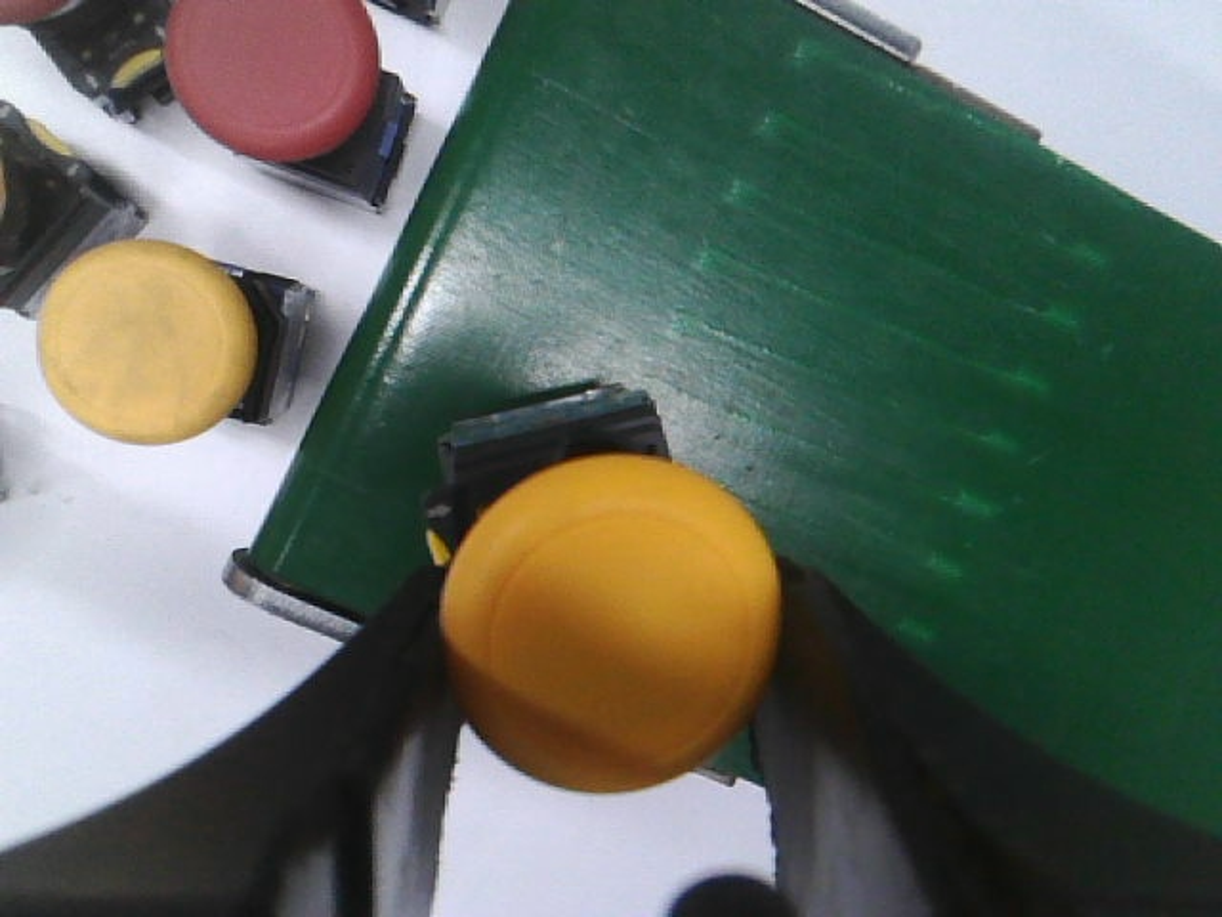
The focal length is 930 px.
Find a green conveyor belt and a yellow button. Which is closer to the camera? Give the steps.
Green conveyor belt: at (930, 342), depth ≈ 19.8 cm
Yellow button: at (146, 329), depth ≈ 17.2 cm
Compare the depths: 17.2 < 19.8
Closer: yellow button
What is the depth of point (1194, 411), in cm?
20.6
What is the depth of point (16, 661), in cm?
24.5
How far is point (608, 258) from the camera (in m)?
0.188
